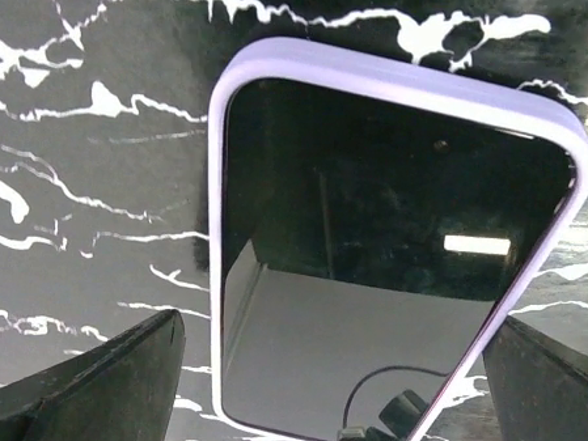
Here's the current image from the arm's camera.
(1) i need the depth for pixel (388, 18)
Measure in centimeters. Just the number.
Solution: 9.4
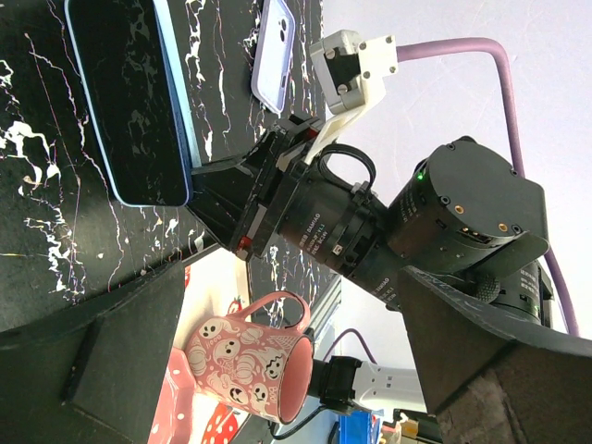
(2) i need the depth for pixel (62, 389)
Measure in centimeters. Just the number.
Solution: 7.2
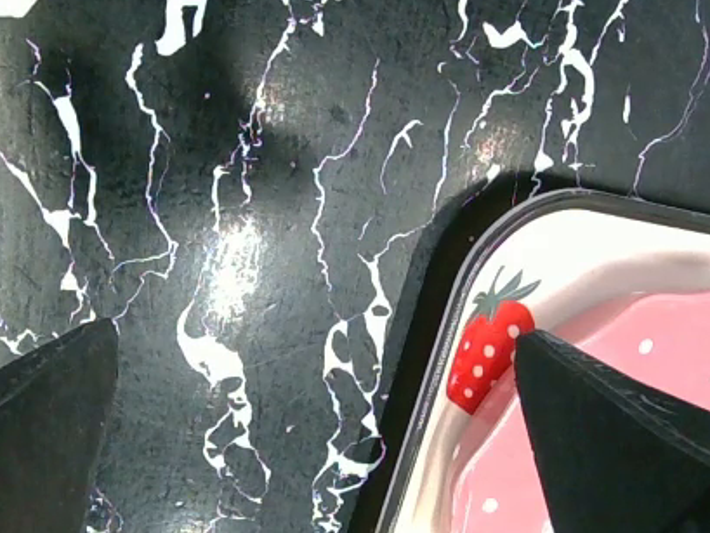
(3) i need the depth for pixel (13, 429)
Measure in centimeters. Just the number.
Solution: 9.8
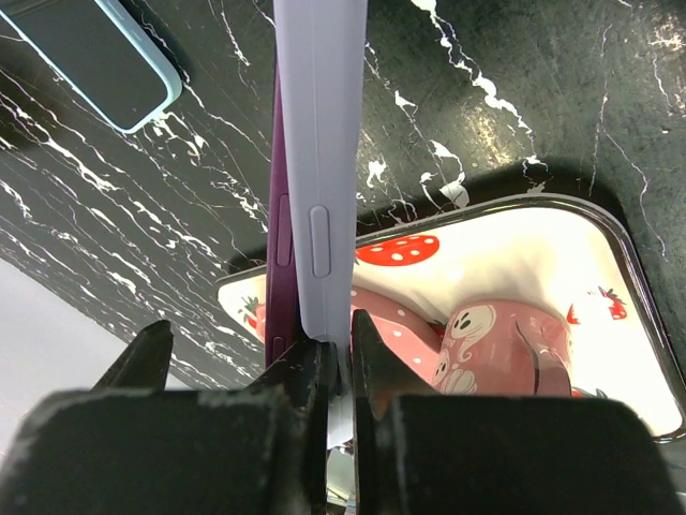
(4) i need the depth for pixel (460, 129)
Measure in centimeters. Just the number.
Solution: 20.9
